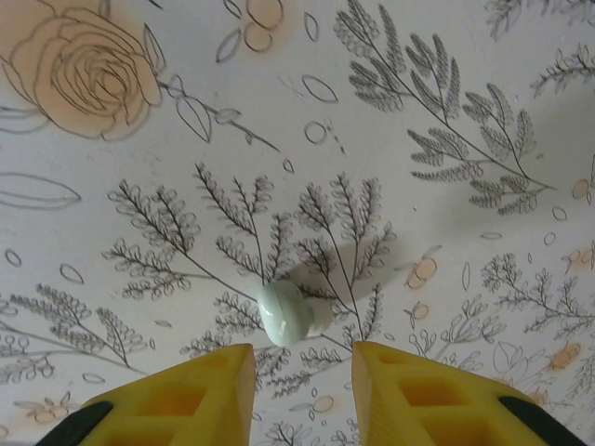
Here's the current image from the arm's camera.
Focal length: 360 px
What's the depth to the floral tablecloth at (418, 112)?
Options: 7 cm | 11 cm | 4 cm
11 cm

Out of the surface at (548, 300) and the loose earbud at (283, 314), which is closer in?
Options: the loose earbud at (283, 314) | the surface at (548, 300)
the loose earbud at (283, 314)

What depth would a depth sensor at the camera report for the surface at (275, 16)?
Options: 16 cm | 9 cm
9 cm

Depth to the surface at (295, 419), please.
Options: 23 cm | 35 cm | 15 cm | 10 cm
15 cm

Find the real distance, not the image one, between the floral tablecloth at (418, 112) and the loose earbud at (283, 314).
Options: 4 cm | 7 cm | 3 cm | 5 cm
7 cm

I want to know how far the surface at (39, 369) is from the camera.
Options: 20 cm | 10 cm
10 cm

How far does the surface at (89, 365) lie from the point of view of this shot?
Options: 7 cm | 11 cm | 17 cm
11 cm

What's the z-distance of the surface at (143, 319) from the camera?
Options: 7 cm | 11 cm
11 cm

